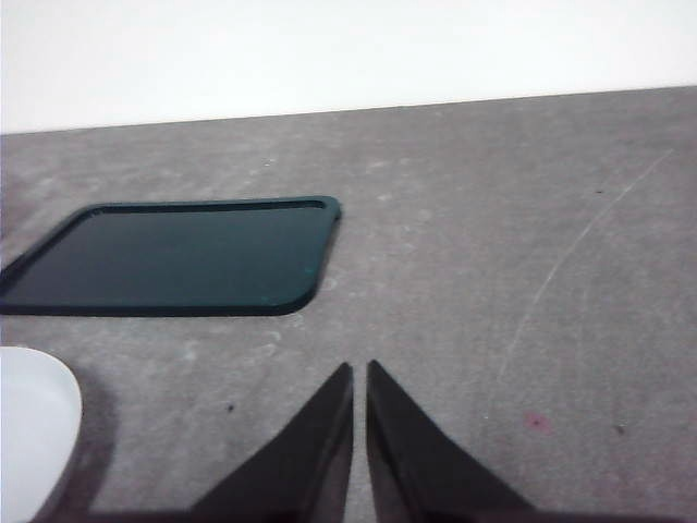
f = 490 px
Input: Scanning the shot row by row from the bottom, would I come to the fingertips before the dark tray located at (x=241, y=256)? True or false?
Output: True.
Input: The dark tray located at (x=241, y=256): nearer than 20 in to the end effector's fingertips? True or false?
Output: True.
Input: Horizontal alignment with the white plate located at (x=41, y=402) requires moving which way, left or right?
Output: Left.
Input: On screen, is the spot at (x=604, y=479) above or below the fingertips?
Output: Below.
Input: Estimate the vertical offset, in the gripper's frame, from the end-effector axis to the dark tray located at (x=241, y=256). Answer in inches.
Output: 2.6 in down.
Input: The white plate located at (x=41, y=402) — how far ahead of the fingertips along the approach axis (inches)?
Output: 5.0 in.
